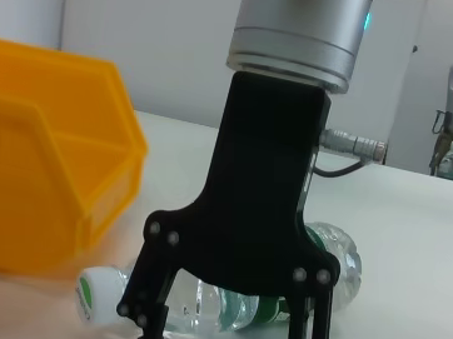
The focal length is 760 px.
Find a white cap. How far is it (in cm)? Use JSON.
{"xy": [100, 285], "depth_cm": 40.9}
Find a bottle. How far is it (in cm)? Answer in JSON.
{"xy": [203, 308], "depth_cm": 42.8}
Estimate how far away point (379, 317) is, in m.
0.51
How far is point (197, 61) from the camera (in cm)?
87.6
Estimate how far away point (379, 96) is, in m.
0.83
